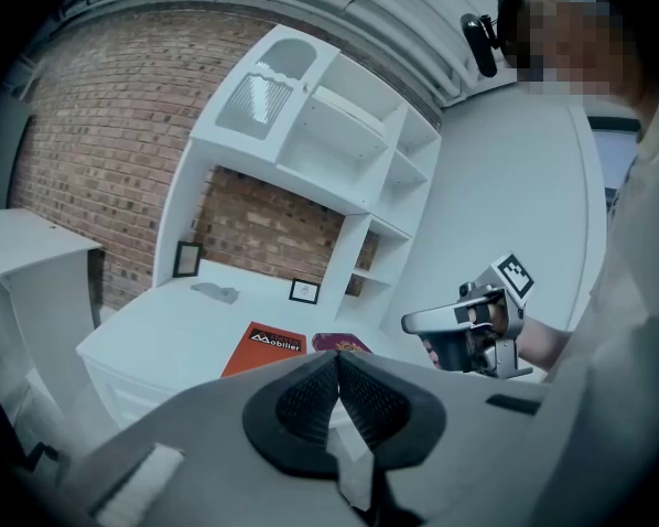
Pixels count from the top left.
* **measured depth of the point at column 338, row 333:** 21.6 in
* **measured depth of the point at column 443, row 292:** 32.4 in
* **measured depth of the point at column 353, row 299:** 39.6 in
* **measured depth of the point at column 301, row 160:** 29.1 in
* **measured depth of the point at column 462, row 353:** 5.5 in
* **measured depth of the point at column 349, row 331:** 27.8 in
